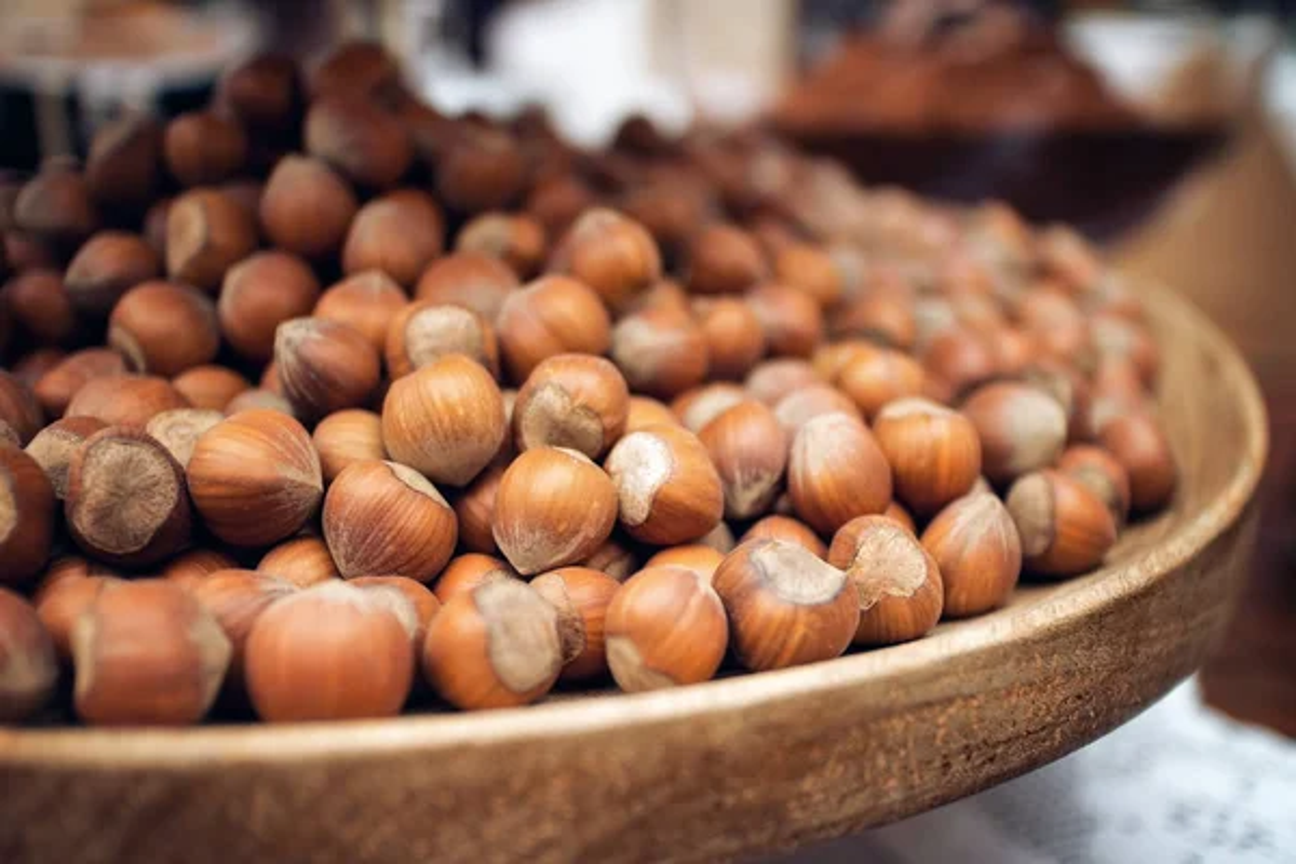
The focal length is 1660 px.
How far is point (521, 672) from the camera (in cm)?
20.7
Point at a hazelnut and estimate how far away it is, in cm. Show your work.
Location: (329, 657)
Edges: (245, 662), (413, 651)
Apparent size = √((413 - 245)² + (662 - 651)²) = 168 px
True size ≈ 2.0 cm
Depth = focal length × true size / apparent size = 1660 × 2.0 / 168 = 19.8 cm
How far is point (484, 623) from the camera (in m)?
0.207
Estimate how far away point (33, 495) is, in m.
0.216
